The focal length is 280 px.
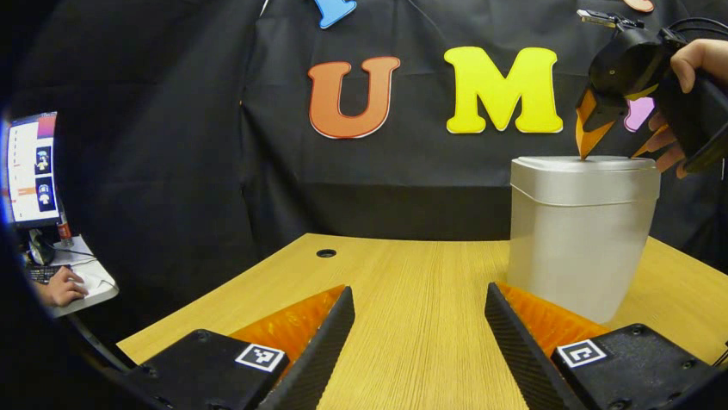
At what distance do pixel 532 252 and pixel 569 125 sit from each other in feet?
1.828

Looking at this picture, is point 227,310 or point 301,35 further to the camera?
point 301,35

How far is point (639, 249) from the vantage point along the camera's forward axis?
21.6 centimetres

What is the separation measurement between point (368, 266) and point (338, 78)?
623 mm

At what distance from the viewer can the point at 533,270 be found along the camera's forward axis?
0.932ft

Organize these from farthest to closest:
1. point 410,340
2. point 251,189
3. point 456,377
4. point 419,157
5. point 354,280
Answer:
1. point 251,189
2. point 419,157
3. point 354,280
4. point 410,340
5. point 456,377

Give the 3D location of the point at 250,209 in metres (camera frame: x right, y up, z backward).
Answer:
(-0.399, -0.027, -0.912)

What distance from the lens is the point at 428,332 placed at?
0.370 metres

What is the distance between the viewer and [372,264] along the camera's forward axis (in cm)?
62.9

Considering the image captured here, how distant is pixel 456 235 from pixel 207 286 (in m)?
0.812

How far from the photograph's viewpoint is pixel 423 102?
70.3 cm

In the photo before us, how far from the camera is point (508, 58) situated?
590mm

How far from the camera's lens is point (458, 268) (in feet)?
1.857

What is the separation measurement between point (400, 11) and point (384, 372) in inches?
40.27

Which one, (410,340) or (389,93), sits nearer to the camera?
(410,340)

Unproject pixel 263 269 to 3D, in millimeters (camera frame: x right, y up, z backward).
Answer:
(-245, -176, -617)

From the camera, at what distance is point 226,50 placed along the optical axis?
723mm

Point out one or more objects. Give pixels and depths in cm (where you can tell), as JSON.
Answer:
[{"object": "wooden table", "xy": [409, 272], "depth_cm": 57.5}, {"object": "garbage bin", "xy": [579, 239], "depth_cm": 23.9}, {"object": "monitor", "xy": [33, 170]}]
